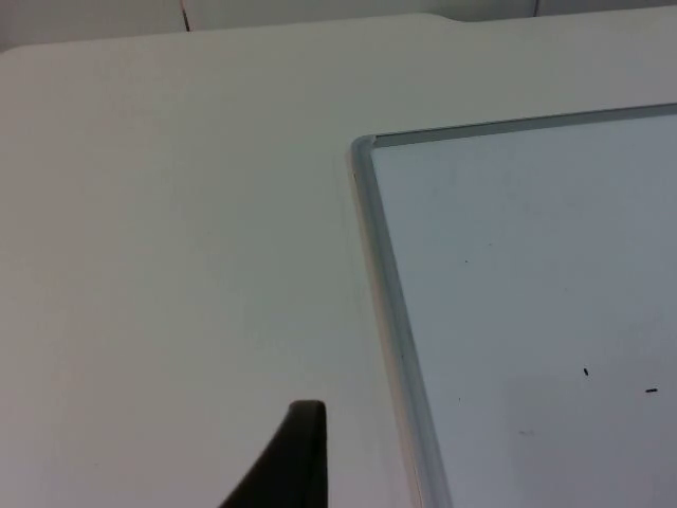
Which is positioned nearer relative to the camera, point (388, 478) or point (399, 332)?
point (388, 478)

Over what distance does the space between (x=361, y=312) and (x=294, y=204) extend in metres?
0.124

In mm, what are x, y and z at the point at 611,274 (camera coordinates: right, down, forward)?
(198, 7, 482)

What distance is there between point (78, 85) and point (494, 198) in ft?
1.370

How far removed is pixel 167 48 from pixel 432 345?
1.483ft

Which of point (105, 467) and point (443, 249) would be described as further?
point (443, 249)

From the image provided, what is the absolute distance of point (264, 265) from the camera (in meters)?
0.494

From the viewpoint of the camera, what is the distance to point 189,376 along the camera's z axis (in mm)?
430

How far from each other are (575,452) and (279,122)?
385mm

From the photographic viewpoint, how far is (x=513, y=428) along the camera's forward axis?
403 millimetres

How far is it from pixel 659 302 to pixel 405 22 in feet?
1.395

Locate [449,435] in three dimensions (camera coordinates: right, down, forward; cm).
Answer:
(6.5, 10.5, 40.1)

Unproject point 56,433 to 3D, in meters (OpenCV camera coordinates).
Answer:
(-0.176, 0.103, 0.403)

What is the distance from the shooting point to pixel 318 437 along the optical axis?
0.102 meters

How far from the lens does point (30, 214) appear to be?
526 millimetres

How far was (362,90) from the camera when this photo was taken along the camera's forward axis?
643mm

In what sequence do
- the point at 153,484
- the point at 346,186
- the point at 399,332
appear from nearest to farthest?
the point at 153,484
the point at 399,332
the point at 346,186

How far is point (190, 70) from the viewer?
666 mm

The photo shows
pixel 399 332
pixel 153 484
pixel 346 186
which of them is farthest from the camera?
pixel 346 186

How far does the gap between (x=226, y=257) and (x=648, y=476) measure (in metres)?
0.319

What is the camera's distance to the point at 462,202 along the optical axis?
536 millimetres

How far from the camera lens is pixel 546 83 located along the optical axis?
64.5 cm
